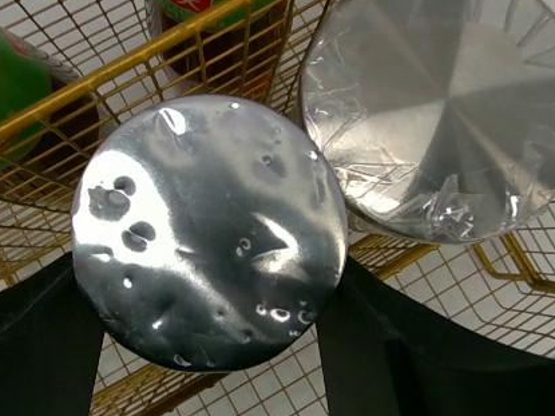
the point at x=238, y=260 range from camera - 107 millimeters
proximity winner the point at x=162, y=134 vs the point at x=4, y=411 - the point at x=4, y=411
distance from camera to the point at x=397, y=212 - 125 millimeters
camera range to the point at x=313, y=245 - 109 millimeters
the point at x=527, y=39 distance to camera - 126 millimeters
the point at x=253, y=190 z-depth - 107 millimeters
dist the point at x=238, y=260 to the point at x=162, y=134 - 30 millimeters
